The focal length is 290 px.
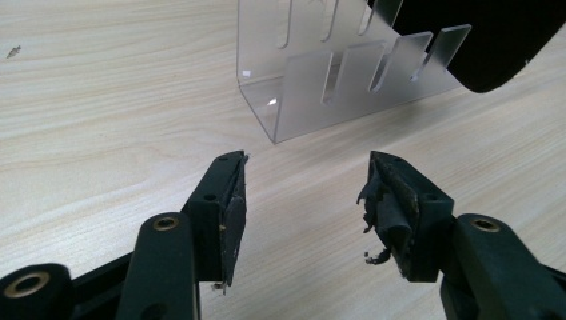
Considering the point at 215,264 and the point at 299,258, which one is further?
the point at 299,258

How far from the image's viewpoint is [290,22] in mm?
220

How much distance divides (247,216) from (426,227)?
114 millimetres

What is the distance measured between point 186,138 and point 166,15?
0.552 feet

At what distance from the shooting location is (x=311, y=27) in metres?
0.231

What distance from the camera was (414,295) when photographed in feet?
0.515

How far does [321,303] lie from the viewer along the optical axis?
148 millimetres

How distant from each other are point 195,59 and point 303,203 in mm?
164

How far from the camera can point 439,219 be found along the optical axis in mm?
74

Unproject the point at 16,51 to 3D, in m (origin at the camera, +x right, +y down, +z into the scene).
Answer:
(-0.215, -0.088, 0.232)

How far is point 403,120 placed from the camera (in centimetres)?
24.3

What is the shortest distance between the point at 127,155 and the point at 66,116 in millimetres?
58

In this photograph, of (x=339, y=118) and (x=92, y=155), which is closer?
(x=92, y=155)

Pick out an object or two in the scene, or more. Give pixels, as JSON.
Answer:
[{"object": "clear slotted stand", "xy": [334, 74]}]

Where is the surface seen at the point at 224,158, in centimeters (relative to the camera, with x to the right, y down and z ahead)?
(-2.0, -0.1, 10.2)

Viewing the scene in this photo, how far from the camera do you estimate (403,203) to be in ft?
0.270

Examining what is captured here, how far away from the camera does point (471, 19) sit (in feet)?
0.639

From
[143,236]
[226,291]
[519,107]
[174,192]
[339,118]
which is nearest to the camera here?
[143,236]
